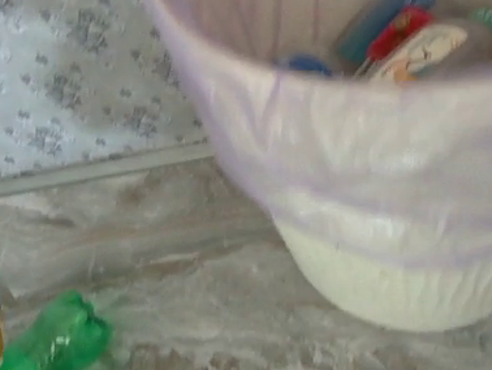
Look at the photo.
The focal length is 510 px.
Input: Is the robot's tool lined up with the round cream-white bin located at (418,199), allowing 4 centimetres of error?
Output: No.
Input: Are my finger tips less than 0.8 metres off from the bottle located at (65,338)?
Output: Yes.
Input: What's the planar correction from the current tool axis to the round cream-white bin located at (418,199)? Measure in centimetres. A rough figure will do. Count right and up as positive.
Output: [7, -4]
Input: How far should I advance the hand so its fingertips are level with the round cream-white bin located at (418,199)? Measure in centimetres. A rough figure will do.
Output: 9
